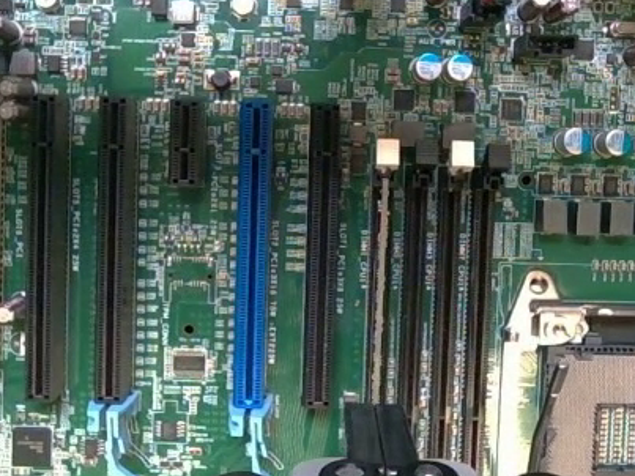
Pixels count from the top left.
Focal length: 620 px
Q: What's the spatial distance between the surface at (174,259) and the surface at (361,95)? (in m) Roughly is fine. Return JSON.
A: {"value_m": 0.08}
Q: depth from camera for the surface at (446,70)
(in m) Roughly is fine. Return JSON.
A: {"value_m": 0.18}
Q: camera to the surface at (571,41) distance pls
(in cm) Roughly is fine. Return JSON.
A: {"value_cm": 18}
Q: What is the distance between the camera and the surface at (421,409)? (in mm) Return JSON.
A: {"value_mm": 196}
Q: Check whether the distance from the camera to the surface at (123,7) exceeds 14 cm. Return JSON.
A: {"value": true}
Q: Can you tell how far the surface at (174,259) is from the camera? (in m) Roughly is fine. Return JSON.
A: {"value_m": 0.19}
